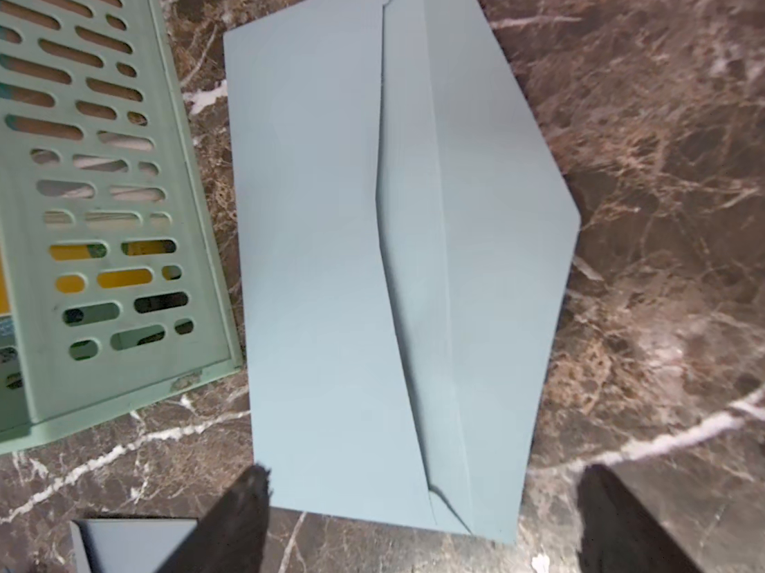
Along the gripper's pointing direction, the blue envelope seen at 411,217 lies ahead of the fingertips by 11.5 centimetres.
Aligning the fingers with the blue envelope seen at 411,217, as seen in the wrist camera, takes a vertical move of 0.5 centimetres up.
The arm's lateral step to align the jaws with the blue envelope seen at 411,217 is 0.6 centimetres to the left.
